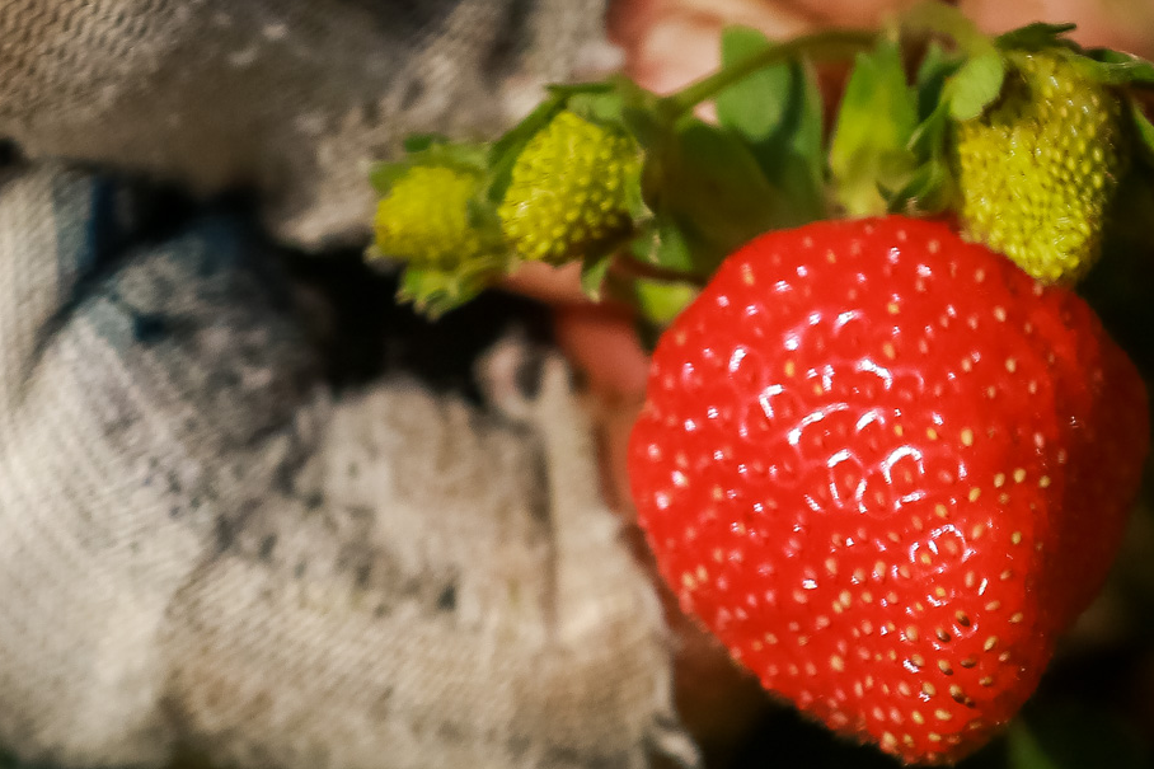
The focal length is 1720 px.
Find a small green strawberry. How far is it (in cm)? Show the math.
Position in the image: (1045, 163)
Edge pixels: (1031, 276), (1060, 47)
Apparent span = √((1060 - 1031)² + (276 - 47)²) = 231 px
Physical span ≈ 1.5 cm
Distance from the camera = focal length · physical span / apparent span = 1720 · 1.5 / 231 = 11.2 cm
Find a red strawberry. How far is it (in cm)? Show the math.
Position in the image: (889, 473)
Edge pixels: (805, 226), (976, 744)
Apparent span = √((976 - 805)² + (744 - 226)²) = 545 px
Physical span ≈ 3.6 cm
Distance from the camera = focal length · physical span / apparent span = 1720 · 3.6 / 545 = 11.4 cm
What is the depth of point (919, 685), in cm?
11.1
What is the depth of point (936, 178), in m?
0.115
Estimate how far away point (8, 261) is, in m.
0.141
